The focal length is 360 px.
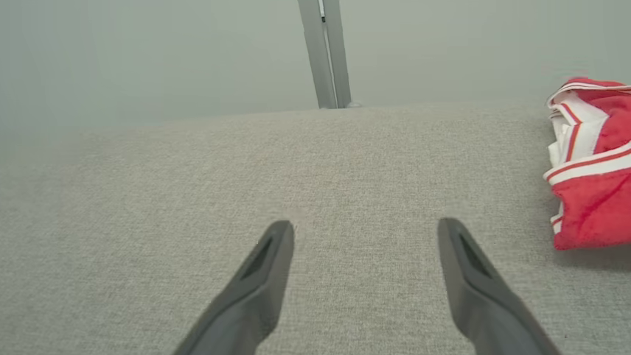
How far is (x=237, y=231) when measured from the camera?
0.267m

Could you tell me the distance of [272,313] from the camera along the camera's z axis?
86mm

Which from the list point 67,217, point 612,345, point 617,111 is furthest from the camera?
point 67,217

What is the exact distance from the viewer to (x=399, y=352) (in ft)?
0.568

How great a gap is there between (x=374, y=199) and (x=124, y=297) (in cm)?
17.8

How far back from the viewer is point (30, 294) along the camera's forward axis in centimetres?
26.0

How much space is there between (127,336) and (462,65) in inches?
26.99

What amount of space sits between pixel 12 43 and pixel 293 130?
0.818 metres

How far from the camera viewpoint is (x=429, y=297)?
0.634ft

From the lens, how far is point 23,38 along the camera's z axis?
0.845 metres

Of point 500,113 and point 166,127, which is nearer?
point 500,113

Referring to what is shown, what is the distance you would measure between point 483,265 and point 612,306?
14.9cm

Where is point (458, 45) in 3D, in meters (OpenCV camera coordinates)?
(0.269, -0.247, 0.669)

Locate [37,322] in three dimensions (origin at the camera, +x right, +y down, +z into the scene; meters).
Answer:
(-0.175, 0.092, 0.238)

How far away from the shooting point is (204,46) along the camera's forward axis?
0.773 metres

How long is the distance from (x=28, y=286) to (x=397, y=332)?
0.852 ft

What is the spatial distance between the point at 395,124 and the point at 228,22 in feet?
1.628

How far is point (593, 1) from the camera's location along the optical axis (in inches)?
22.86

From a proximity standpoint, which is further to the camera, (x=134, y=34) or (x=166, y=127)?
(x=134, y=34)

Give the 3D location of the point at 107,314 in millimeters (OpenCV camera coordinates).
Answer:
(-127, 84, 231)

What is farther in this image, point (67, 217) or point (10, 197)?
point (10, 197)

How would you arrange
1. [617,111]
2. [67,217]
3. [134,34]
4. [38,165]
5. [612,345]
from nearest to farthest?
[612,345]
[617,111]
[67,217]
[38,165]
[134,34]

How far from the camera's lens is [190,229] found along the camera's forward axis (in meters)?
0.281
